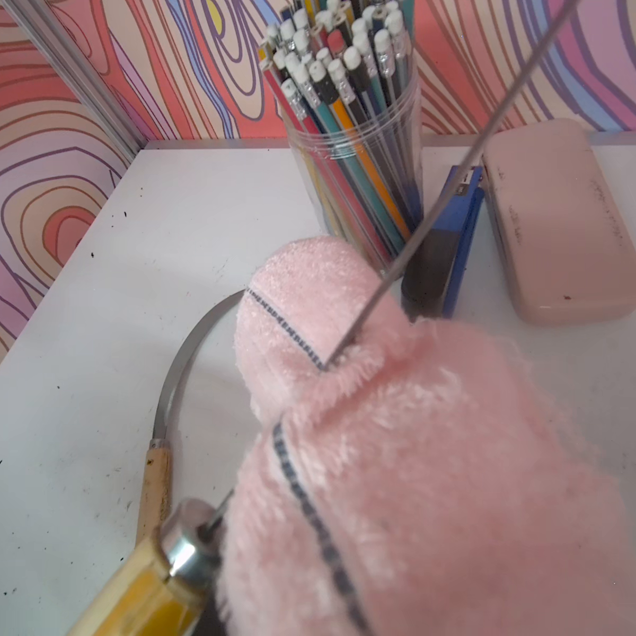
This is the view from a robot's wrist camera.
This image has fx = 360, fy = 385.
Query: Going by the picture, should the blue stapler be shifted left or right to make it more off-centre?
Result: right
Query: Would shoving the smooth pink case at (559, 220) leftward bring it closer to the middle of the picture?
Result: yes
